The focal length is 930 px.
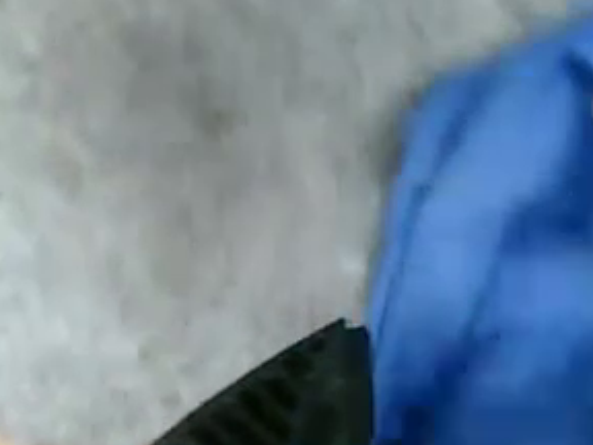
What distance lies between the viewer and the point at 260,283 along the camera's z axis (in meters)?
0.15

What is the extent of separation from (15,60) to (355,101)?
0.153 ft

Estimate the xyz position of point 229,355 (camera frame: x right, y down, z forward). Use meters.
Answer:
(-0.011, 0.022, 0.158)

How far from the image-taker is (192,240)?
0.475 ft

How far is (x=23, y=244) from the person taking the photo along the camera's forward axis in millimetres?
153

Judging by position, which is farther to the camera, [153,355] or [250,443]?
[153,355]

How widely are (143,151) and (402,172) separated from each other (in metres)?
0.04

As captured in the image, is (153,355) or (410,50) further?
(153,355)

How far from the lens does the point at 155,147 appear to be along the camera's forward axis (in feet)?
0.45

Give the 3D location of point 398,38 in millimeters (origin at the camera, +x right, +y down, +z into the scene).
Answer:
(13, -24, 119)

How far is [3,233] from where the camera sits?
0.499 ft

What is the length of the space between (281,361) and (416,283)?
2.2cm

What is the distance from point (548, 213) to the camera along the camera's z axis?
12.0 cm

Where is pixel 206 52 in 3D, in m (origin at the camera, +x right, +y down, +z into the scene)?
(-0.012, -0.022, 0.126)

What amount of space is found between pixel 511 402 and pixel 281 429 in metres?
0.04

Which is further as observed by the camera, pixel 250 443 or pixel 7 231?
pixel 7 231

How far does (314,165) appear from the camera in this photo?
0.434ft

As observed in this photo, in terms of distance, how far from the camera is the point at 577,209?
0.12 metres

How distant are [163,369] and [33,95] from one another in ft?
0.17

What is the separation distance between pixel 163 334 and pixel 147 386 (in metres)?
0.01

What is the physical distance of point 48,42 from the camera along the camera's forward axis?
131 mm
